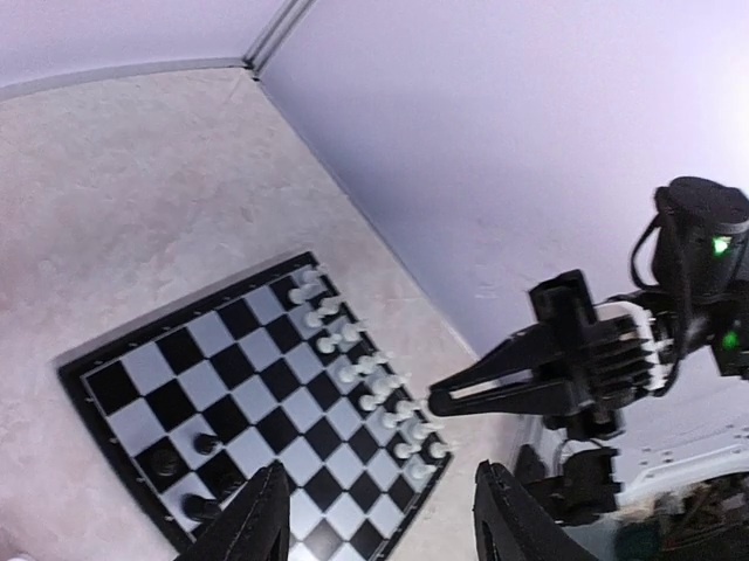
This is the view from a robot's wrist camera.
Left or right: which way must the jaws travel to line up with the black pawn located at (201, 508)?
Left
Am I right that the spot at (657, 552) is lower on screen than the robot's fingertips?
Yes
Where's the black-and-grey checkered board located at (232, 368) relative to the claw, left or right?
Left
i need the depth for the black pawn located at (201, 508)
About 23.8 cm
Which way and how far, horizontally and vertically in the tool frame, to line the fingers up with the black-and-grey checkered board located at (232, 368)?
11.5 cm left, 11.3 cm down
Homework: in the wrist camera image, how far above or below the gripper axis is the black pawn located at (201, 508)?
15.8 cm down
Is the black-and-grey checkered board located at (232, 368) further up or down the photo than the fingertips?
Up
